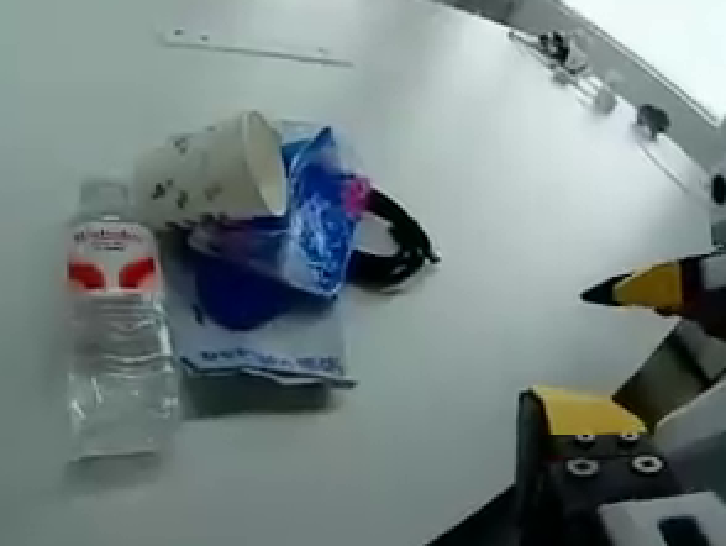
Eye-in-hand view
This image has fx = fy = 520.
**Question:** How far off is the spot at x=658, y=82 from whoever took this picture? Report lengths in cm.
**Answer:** The depth is 212.6 centimeters.

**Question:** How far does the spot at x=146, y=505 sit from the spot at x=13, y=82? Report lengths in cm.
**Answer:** They're about 39.0 centimeters apart.

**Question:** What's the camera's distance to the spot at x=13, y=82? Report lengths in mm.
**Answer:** I'd say 371 millimeters.

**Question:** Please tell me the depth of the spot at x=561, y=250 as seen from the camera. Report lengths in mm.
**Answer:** That's 599 millimeters.

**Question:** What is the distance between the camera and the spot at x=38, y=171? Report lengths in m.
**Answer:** I'd say 0.321 meters.

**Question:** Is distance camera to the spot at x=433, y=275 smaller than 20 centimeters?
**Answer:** No

